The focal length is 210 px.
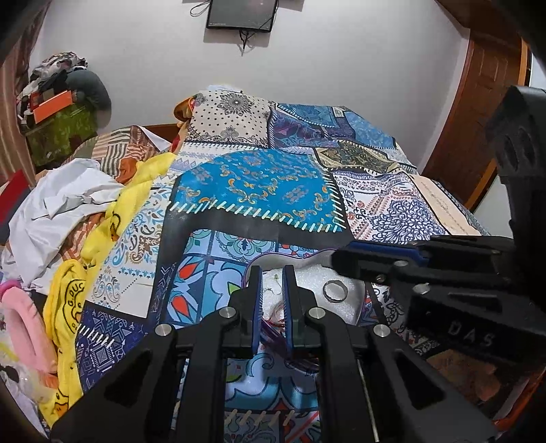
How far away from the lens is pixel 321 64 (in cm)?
113.3

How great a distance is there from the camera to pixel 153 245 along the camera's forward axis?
0.199 meters

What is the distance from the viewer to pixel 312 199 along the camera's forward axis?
0.283 m

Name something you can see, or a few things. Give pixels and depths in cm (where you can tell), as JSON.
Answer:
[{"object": "wooden door", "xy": [478, 102]}, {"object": "silver ring", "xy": [335, 291]}, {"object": "quilt", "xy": [266, 184], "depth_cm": 28.9}]

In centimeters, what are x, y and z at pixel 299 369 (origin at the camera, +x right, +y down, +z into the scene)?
(2.0, 11.4, 12.8)

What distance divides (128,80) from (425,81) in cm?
239.5

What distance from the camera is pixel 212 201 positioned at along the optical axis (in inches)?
9.02

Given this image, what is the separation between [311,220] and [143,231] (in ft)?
0.656

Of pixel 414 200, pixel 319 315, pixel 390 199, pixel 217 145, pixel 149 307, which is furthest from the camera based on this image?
pixel 217 145

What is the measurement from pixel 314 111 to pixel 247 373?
0.877 m

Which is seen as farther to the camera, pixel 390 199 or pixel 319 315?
pixel 390 199

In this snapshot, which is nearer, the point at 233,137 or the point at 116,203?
the point at 116,203

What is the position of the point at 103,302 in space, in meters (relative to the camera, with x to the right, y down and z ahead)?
(-0.192, 0.094, 0.165)

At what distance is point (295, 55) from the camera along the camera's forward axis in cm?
106.9

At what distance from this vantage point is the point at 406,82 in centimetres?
122.9

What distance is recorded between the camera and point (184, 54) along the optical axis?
930 mm

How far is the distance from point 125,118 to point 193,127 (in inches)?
45.94

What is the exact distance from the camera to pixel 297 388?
11.6 cm
